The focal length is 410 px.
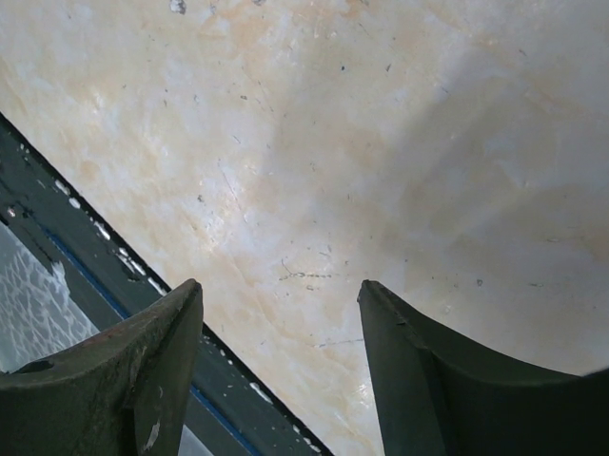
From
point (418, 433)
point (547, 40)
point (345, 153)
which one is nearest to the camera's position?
point (418, 433)

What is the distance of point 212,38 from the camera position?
16.9cm

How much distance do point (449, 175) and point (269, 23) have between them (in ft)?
0.28

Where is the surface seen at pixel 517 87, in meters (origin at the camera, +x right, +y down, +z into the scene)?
(0.061, -0.040, 0.118)

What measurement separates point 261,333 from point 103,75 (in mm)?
166

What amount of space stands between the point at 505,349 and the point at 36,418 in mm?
154

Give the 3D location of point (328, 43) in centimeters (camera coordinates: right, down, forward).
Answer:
(0.8, -6.4, 14.3)

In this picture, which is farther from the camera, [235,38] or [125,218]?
[125,218]

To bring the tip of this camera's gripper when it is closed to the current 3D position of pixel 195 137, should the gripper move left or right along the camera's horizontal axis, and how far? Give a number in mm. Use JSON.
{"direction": "left", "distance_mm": 45}

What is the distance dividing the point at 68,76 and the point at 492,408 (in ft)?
0.88

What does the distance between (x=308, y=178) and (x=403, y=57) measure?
6.0 centimetres

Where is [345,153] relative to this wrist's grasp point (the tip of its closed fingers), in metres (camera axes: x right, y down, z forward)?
(0.023, -0.050, 0.008)

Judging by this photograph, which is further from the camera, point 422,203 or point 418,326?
point 422,203

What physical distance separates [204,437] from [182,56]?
0.29 meters

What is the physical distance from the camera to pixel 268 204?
0.19 meters

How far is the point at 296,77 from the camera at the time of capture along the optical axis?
6.10 inches

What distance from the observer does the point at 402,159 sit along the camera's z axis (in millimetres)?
146

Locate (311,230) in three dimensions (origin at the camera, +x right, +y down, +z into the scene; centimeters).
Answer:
(0.3, 0.1, 18.2)

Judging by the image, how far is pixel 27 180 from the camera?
1.062ft

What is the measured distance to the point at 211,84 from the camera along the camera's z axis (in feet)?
0.58

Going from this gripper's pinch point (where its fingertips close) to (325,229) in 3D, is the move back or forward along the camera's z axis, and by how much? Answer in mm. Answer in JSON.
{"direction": "forward", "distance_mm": 30}

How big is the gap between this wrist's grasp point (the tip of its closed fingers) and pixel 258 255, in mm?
63

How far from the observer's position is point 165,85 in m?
0.20

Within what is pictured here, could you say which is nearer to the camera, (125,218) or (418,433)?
(418,433)

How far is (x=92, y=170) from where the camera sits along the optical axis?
0.866 ft

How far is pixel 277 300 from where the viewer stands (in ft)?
0.71

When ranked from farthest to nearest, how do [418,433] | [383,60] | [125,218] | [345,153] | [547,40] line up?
1. [125,218]
2. [345,153]
3. [383,60]
4. [547,40]
5. [418,433]
